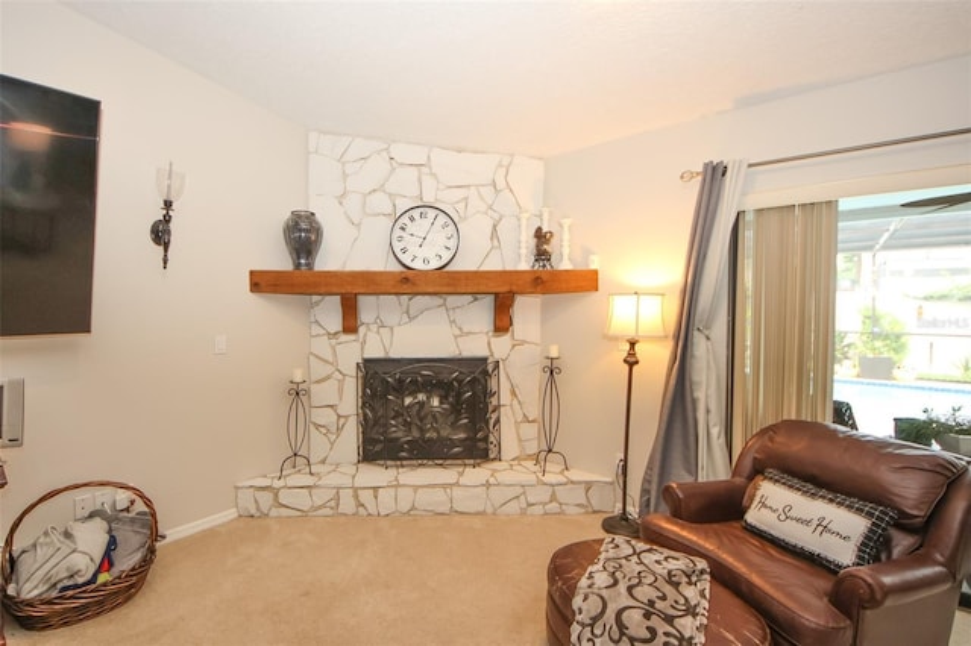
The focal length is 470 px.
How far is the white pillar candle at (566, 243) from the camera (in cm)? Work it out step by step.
Opposite edges: (566, 218), (566, 269)
Actual size: about 36.0 cm
Apparent size = 269 - 218 = 51 px
Depth = focal length * actual size / apparent size = 470 * 36.0 / 51 = 331.8 cm
